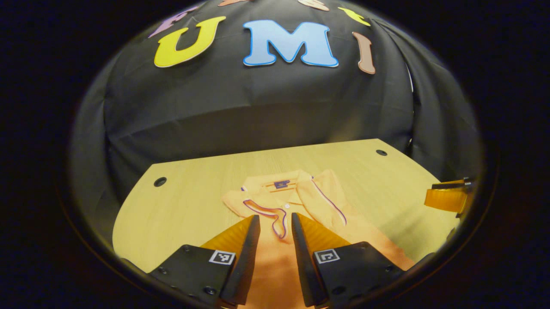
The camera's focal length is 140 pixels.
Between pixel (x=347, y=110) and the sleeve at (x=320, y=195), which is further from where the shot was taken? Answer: Pixel (x=347, y=110).
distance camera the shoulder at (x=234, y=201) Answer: About 26.4 centimetres.
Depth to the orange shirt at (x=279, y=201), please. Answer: About 27.1 centimetres.
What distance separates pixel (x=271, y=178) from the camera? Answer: About 33.6 centimetres.
